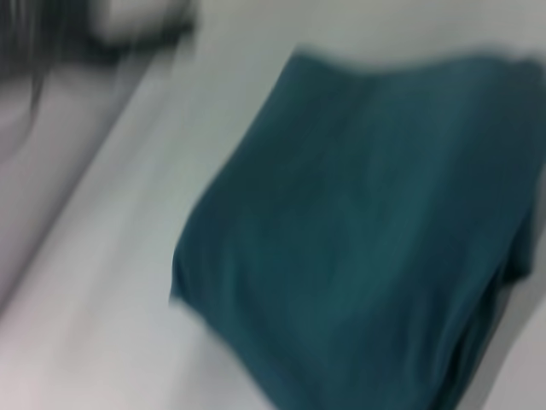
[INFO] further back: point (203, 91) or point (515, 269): point (203, 91)
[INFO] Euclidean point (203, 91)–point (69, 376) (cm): 38.0
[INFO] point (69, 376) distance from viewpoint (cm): 58.0
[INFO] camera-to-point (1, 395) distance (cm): 68.1
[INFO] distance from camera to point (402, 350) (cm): 30.2
